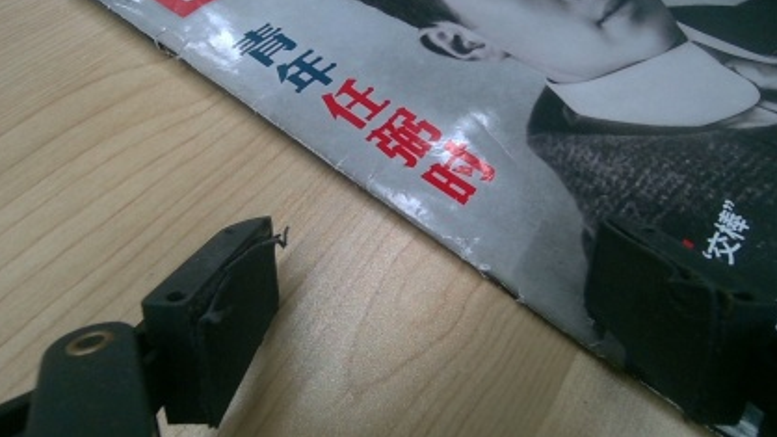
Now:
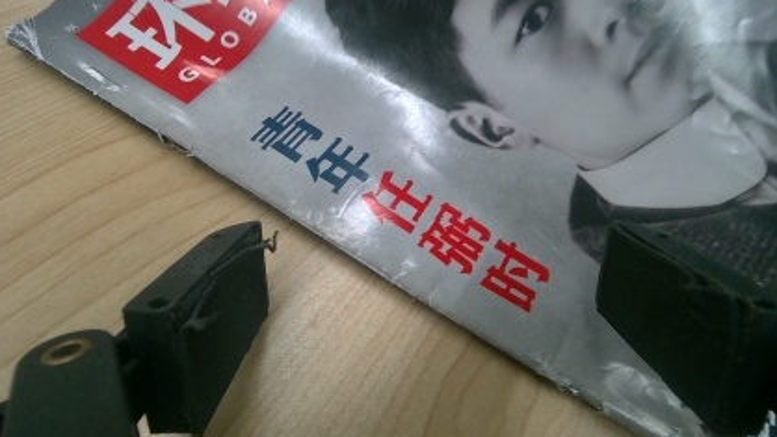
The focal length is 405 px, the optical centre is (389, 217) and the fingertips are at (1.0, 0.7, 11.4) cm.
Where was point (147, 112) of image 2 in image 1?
[148, 23]
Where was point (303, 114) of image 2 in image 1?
[282, 29]
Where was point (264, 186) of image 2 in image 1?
[236, 84]
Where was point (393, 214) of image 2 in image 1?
[347, 113]
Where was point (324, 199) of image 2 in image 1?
[286, 97]
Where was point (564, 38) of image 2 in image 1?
out of view
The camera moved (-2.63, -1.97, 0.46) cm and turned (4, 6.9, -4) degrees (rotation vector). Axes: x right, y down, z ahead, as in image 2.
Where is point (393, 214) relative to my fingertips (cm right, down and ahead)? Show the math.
In image 1: (347, 113)
Lens distortion: small
Without the rotation = (347, 113) rotated by (-4, -6.9, 4) degrees = (304, 137)
Parallax in x = 304 - 393 = -89 px
Pixels from centre = 304 - 389 = -85 px
Depth = (focal length * move right - pixels from centre * move ahead) / parallax = (405 * (-2.63) - (-85) * 0.46) / (-89) = (-1065.15 - (-39.1)) / (-89) = -1026.05 / (-89) = 11.5 cm
Right of the camera = (x - centre x) * depth / focal length = (393 - 389) * 11.5 / 405 = 0.1 cm
Down from the camera = (y - centre y) * depth / focal length = (214 - 217) * 11.5 / 405 = -0.1 cm
From the fingertips = (right, down, depth) - fingertips = (0.1, -0.1, 11.5) - (1.0, 0.7, 11.4) = (-0.9, -0.8, 0.1) cm
Is that point where the fingertips would close? yes
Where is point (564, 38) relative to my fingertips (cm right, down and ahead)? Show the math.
In image 1: out of view, so can't triangulate
Depth ≈ 14.9 cm
Right of the camera = (x - centre x) * depth / focal length = (564 - 389) * 14.9 / 405 = 6.4 cm
Down from the camera = (y - centre y) * depth / focal length = (38 - 217) * 14.9 / 405 = -6.6 cm
From the fingertips = (right, down, depth) - fingertips = (6.4, -6.6, 14.9) - (1.0, 0.7, 11.4) = (5.4, -7.3, 3.5) cm
Is that point where the fingertips would close? no
